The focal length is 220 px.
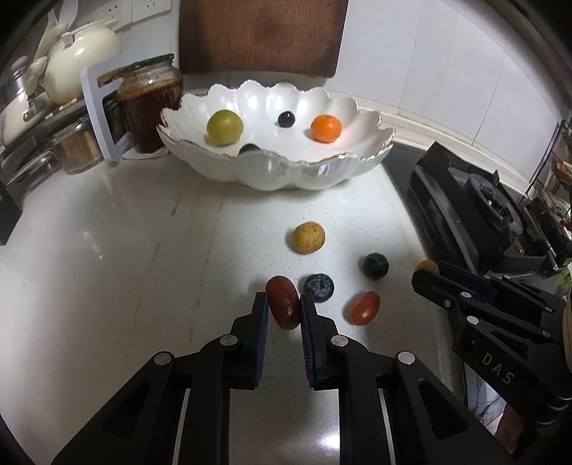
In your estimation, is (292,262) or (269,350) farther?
(292,262)

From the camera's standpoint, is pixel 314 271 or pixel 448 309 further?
pixel 314 271

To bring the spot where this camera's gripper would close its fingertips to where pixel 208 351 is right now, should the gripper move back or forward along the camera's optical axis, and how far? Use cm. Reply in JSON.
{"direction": "back", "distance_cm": 6.3}

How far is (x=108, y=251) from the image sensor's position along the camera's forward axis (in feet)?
0.538

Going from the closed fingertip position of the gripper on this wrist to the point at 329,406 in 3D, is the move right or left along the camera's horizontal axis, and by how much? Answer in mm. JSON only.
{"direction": "right", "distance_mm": 29}

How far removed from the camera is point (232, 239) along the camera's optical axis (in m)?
0.184

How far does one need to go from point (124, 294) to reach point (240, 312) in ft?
0.326

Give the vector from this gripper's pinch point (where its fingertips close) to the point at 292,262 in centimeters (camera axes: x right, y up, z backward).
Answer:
(0.8, 2.0, -4.5)

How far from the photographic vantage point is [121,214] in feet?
0.636

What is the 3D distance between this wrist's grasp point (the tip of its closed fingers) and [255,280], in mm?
38

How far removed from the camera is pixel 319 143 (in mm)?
287

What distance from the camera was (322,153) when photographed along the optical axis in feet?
0.889

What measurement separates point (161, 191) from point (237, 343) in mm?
211

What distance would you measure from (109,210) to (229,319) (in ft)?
0.645

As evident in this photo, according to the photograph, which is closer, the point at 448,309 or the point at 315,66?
the point at 448,309

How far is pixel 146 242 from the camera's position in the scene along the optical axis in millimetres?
175

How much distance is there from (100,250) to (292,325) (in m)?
0.196

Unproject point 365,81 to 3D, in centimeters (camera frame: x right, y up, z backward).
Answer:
(15.3, 30.2, -30.9)

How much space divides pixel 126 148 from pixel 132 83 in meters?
0.119

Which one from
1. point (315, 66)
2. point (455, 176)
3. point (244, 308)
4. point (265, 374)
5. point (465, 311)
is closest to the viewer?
point (465, 311)

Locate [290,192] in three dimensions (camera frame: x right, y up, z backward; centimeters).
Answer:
(0.7, 5.3, -22.8)

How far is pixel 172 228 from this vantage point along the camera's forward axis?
187 mm

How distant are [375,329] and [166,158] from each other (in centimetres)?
31.8

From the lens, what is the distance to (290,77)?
315 mm

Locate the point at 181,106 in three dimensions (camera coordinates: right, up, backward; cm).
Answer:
(-13.9, 18.7, -23.5)

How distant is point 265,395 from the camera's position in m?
0.113

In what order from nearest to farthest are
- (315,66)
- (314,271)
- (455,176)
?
(314,271) → (455,176) → (315,66)
